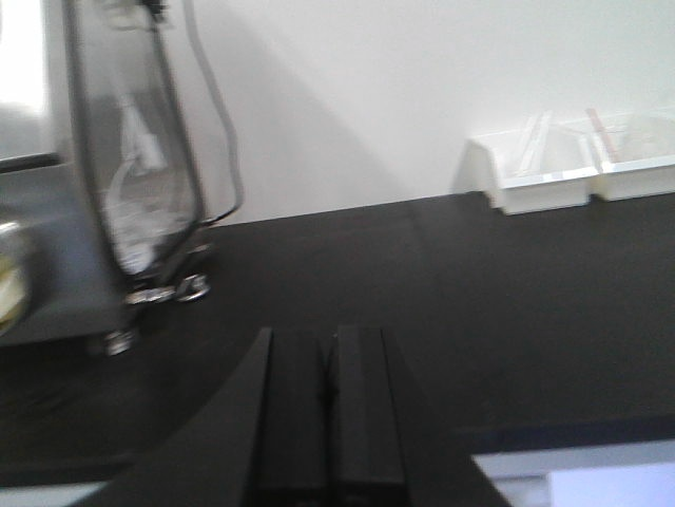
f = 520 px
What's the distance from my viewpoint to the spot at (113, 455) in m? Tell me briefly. Along the camera's viewing axis, the spot at (113, 455) is 0.463 m out.
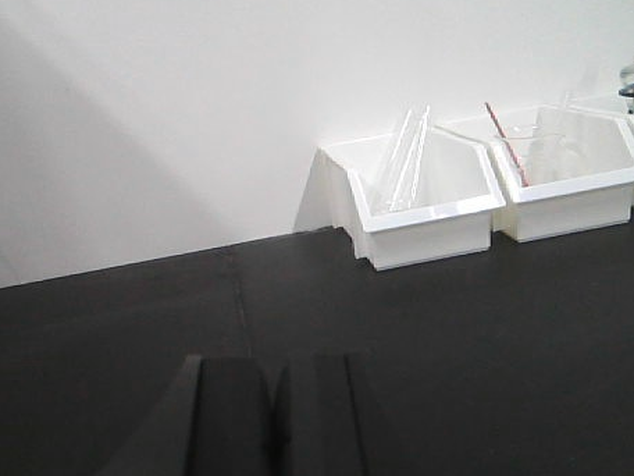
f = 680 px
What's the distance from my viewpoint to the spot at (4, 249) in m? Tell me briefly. Along the camera's viewing axis, the spot at (4, 249) is 0.878 m out.
